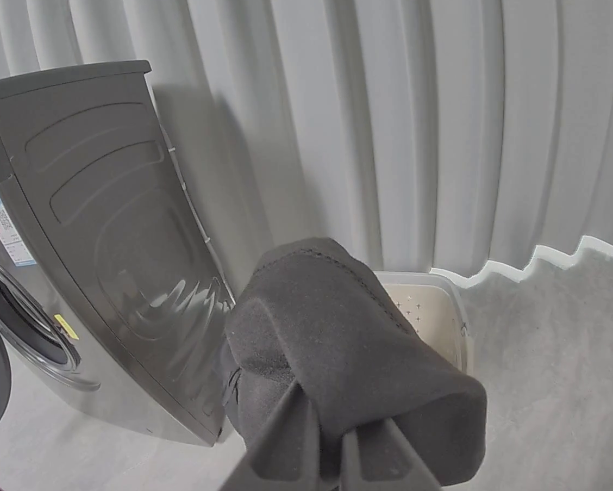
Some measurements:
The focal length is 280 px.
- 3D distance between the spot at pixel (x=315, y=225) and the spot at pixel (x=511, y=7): 85.5 cm
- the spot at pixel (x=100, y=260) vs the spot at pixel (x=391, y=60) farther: the spot at pixel (x=391, y=60)
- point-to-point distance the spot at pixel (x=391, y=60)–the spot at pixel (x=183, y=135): 57.6 cm
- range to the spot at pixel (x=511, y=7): 45.8 cm
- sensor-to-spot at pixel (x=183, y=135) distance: 70.6 cm
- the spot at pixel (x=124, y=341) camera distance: 42.8 cm
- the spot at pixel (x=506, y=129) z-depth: 64.6 cm
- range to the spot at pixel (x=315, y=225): 90.4 cm
